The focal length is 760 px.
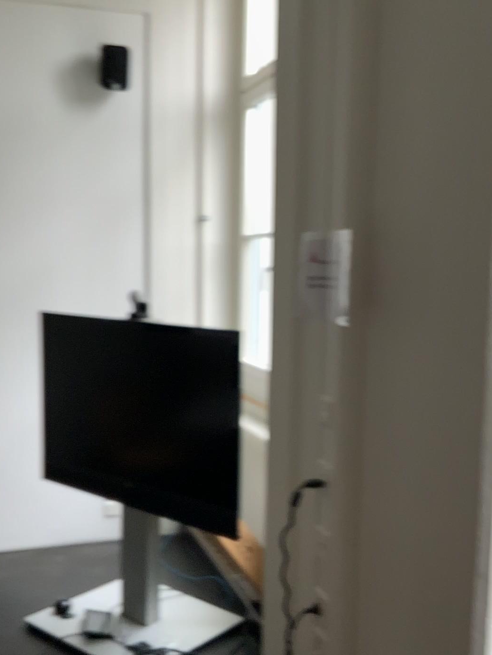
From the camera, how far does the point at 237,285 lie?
4.62 meters

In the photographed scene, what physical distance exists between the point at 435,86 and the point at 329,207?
611 millimetres

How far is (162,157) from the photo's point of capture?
14.4 feet

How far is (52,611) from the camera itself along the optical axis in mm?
3581

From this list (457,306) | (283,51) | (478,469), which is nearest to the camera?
(478,469)

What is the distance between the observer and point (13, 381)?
4.29m

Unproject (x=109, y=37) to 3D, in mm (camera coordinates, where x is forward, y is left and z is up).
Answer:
(4275, 750, 1600)

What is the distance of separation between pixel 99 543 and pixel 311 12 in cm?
317

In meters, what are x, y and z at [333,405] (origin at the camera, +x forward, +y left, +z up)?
(2.07, -0.24, -0.21)

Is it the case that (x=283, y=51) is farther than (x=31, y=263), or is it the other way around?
(x=31, y=263)

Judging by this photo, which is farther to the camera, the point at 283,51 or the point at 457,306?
the point at 283,51

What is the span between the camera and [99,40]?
14.0 ft

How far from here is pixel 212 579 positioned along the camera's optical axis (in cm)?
388

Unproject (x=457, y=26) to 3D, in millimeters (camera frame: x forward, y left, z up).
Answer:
(1584, -434, 617)

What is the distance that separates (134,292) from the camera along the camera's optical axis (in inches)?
174

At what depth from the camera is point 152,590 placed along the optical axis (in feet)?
11.8

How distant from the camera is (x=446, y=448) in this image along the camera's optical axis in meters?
1.61

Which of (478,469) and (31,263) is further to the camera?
(31,263)

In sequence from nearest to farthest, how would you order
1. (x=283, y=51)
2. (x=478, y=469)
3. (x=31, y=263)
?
1. (x=478, y=469)
2. (x=283, y=51)
3. (x=31, y=263)

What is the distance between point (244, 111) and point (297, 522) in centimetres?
284

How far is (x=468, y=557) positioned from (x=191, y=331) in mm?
1850

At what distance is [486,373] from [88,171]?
3.30 metres

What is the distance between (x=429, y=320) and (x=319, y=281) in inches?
22.1
